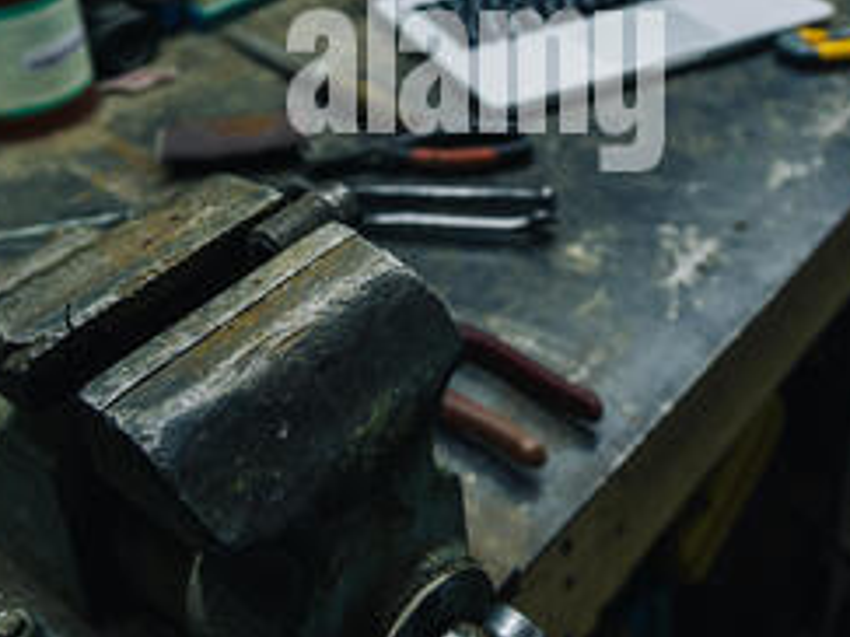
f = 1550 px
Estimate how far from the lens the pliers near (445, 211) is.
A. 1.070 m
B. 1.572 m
A

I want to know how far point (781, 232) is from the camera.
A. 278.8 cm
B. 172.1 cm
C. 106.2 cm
C

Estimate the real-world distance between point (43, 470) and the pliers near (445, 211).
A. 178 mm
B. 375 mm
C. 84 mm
B

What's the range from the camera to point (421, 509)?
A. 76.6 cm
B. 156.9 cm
A

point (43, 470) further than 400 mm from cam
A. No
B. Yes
B

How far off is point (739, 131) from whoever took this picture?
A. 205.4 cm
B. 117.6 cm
B

